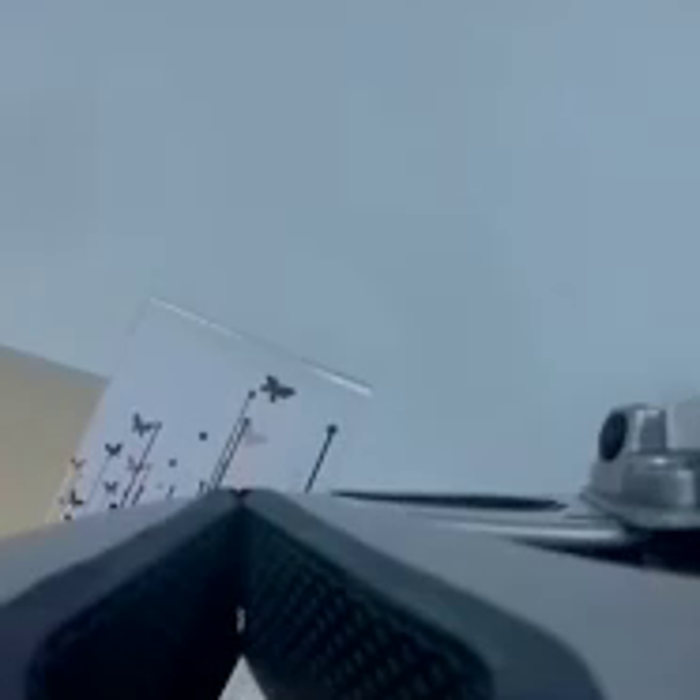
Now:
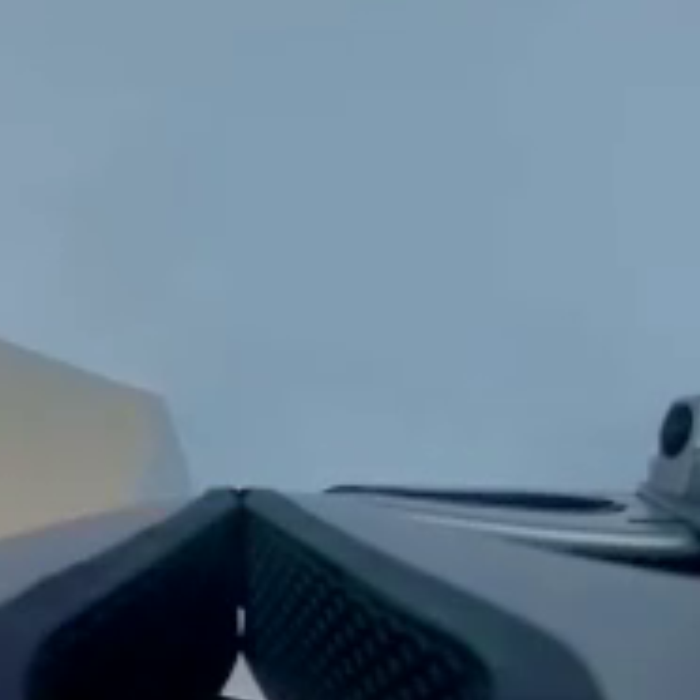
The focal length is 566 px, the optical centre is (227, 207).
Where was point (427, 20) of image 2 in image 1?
out of view
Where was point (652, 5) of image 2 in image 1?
out of view
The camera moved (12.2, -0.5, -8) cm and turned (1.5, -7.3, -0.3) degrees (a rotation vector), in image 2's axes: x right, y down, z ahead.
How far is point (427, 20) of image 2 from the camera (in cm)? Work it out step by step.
Same point in image 1: out of view, so can't triangulate
Estimated depth ≈ 107.2 cm
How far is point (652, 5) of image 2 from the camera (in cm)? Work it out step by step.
Same point in image 1: out of view, so can't triangulate
Estimated depth ≈ 107.5 cm
